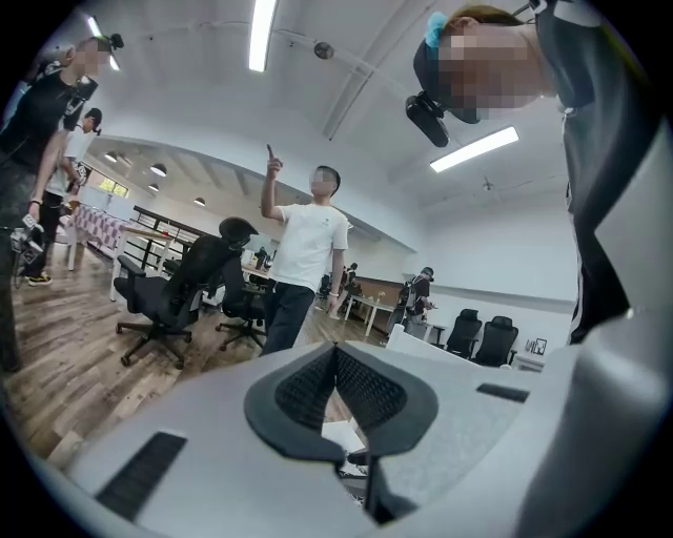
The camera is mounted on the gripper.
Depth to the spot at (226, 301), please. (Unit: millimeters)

Roughly 1307 mm.

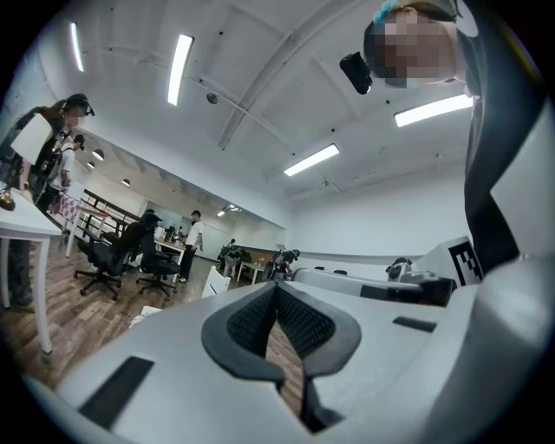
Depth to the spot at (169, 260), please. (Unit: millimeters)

Roughly 1900 mm.

